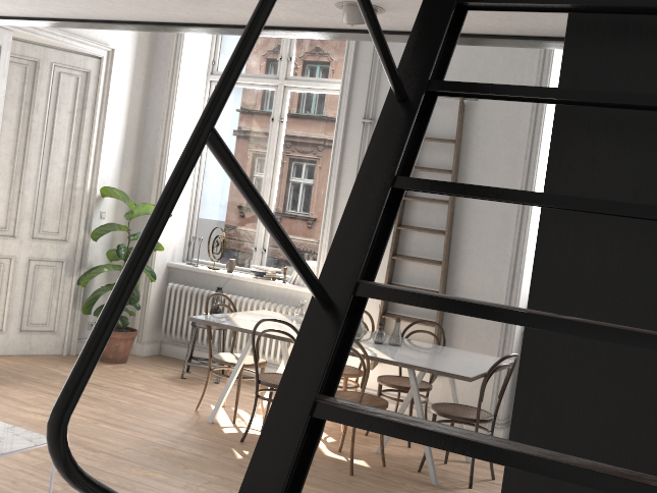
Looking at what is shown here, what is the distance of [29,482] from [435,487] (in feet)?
8.39

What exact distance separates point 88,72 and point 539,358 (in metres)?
7.08

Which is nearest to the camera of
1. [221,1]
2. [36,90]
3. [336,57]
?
[221,1]

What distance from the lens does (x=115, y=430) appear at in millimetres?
6280

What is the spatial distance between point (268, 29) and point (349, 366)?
4161 millimetres

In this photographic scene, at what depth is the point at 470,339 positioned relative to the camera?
750cm

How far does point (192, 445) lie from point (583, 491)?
449cm

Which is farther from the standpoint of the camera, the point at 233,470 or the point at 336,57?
the point at 336,57

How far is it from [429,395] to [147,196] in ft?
11.4

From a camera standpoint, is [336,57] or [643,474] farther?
[336,57]

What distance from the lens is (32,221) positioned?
815 centimetres

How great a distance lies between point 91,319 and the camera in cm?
878

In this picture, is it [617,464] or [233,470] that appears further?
[233,470]

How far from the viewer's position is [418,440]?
1.54 m

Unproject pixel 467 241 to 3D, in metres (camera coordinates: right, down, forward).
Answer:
(1.15, -0.04, 7.53)

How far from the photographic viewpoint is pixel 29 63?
26.2 feet

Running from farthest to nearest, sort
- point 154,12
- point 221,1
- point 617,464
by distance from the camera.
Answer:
point 154,12, point 221,1, point 617,464

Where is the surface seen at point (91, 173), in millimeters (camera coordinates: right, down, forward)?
(-2231, -685, 8465)

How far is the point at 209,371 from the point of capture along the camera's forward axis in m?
7.12

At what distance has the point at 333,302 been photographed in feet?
5.62

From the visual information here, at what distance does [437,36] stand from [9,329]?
23.1 feet

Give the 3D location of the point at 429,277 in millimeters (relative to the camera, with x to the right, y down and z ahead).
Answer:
(854, 262, 7667)

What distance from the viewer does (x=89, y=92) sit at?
8348 millimetres
